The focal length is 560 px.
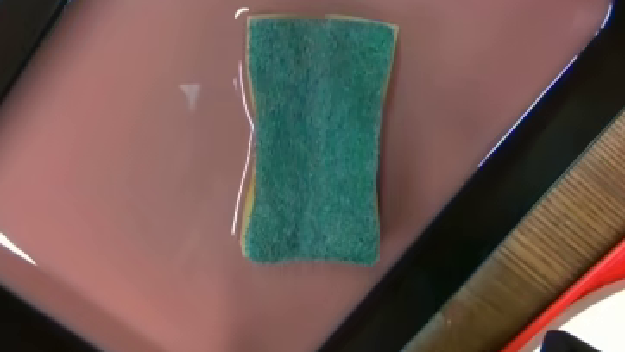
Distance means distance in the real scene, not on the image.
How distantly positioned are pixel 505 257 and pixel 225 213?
0.404 ft

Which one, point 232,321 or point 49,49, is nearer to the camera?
point 49,49

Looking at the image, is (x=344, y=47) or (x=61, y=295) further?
(x=61, y=295)

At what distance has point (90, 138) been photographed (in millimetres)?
223

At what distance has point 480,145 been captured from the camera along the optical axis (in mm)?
236

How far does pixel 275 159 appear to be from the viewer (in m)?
0.208

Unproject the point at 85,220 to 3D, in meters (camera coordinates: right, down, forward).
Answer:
(-0.096, 0.019, 0.230)

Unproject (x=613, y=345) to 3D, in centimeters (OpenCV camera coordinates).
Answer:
(13.5, 7.6, 26.2)

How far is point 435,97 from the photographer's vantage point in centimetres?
23.0

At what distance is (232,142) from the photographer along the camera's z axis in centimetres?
22.8

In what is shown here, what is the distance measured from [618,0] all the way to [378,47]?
103mm

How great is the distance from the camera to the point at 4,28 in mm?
186

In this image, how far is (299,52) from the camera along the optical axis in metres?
0.197

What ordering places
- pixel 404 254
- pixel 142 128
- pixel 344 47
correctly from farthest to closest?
1. pixel 404 254
2. pixel 142 128
3. pixel 344 47

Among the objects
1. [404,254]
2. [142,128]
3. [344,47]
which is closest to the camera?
[344,47]

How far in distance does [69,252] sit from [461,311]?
0.174m

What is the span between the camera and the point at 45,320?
0.238 m

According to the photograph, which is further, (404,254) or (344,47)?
(404,254)

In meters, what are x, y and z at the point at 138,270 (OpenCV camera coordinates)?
(-0.075, 0.041, 0.237)

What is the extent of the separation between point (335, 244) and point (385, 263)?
3.9 centimetres

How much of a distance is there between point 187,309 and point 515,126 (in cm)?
15.9

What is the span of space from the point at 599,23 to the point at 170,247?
19.6cm

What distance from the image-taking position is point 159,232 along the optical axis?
234 millimetres
